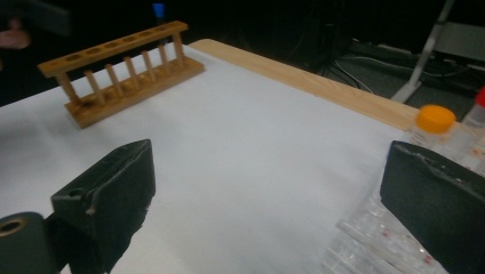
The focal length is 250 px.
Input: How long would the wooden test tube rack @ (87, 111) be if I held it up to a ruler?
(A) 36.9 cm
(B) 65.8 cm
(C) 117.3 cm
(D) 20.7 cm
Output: D
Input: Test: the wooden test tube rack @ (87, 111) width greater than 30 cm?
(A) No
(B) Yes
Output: A
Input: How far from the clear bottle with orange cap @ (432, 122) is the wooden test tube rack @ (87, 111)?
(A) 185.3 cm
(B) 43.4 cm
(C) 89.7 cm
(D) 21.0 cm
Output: B
